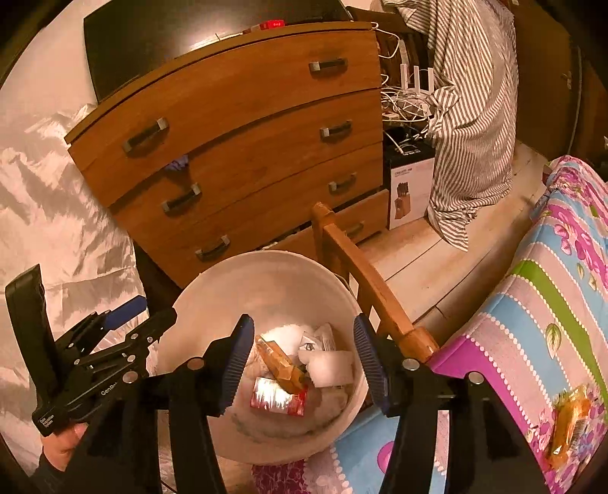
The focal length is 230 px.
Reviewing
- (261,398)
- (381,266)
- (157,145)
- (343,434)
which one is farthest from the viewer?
(381,266)

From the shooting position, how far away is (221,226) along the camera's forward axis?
0.582m

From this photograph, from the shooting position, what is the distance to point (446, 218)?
0.881m

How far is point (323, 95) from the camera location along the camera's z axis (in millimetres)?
454

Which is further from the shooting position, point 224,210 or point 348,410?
point 224,210

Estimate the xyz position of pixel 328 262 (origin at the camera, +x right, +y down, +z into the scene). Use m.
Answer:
(0.037, 0.004, 0.356)

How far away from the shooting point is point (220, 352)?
0.085 m

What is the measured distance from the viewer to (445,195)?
850mm

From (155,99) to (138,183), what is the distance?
184mm

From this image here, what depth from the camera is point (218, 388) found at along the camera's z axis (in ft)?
0.223

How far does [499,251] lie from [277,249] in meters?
0.933

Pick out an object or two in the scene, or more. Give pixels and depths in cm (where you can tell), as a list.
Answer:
- red pack (277, 398): 31.0 cm
- orange wrapper (281, 364): 30.1 cm
- flowered bed cover (550, 285)
- wooden rail (361, 274): 25.8 cm

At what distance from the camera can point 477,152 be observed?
716 mm

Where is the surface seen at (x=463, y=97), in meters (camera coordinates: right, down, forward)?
(0.656, -0.671, 0.613)

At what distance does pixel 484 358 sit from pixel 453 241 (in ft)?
2.611

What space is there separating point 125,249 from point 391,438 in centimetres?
66.7

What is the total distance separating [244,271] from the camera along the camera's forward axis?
29.9 centimetres

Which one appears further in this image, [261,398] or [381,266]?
[381,266]
